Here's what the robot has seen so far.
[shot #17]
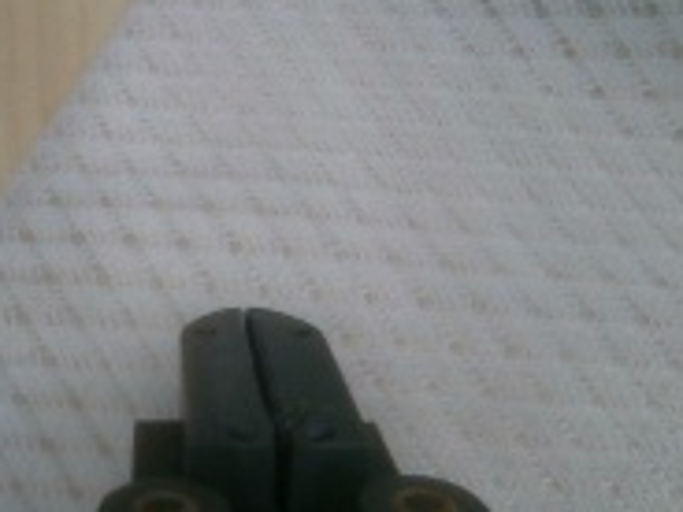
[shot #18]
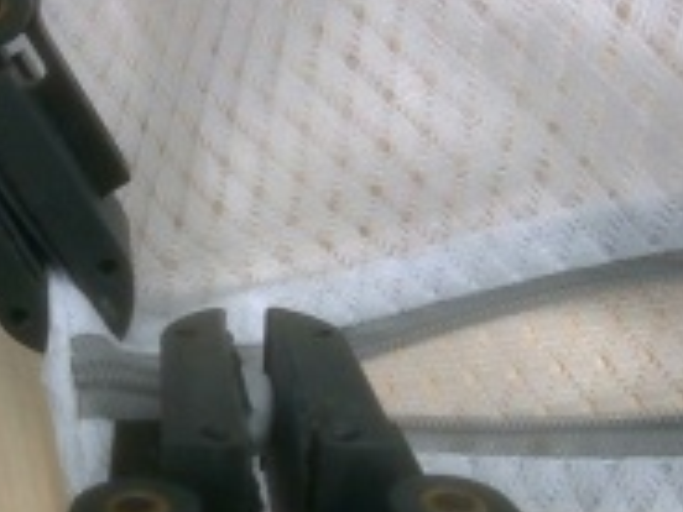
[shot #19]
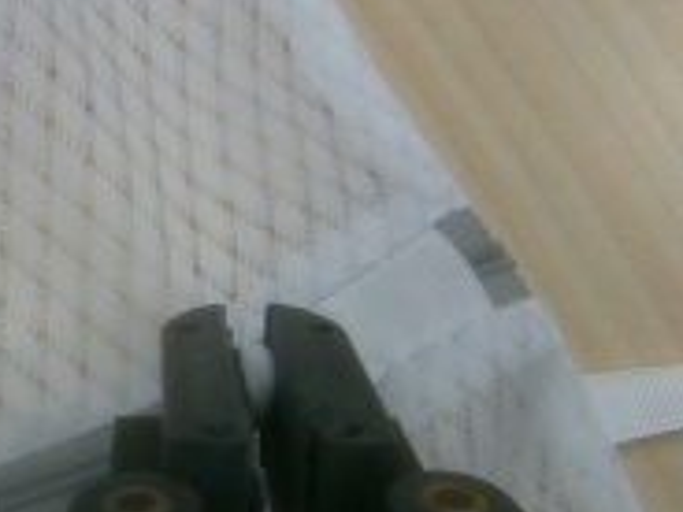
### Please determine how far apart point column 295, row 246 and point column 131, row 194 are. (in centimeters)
2.9 centimetres

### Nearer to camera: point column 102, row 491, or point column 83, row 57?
point column 102, row 491

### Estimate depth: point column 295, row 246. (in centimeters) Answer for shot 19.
13.7 centimetres

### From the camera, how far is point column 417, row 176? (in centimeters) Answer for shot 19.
15.1 centimetres

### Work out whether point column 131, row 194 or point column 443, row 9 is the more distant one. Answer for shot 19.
point column 443, row 9

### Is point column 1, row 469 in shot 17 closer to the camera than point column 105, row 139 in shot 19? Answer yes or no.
yes

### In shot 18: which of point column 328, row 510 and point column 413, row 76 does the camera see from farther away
point column 413, row 76

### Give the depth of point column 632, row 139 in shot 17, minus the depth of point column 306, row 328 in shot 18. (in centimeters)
5.0 centimetres

